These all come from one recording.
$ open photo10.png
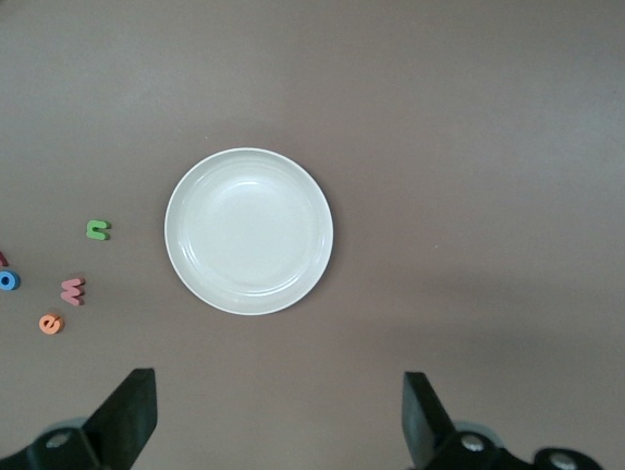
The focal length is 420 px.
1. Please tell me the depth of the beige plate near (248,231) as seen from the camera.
20.2 inches
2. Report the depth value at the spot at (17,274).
21.1 inches
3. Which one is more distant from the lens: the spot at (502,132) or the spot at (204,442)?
The spot at (204,442)
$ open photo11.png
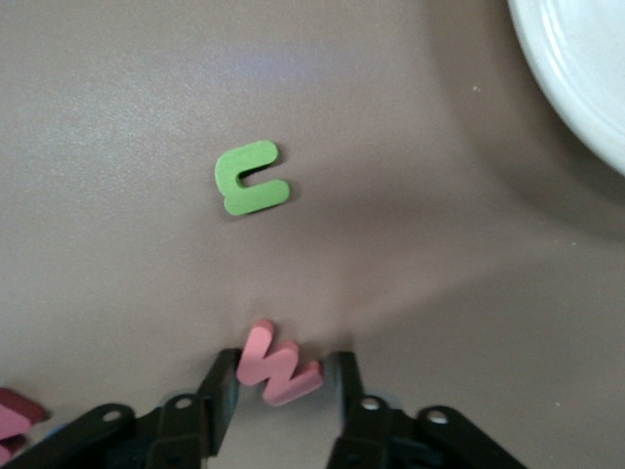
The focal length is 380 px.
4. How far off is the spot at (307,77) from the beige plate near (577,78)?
3.7 inches
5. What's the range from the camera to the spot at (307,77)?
5.4 inches
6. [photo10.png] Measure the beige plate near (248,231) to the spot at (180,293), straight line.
4.8 inches
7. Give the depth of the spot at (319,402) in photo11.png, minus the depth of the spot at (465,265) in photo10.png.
-14.1 inches
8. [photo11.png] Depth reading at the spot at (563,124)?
5.5 inches
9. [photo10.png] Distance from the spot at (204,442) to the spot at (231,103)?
17.5 inches
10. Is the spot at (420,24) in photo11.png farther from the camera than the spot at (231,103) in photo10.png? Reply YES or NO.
NO
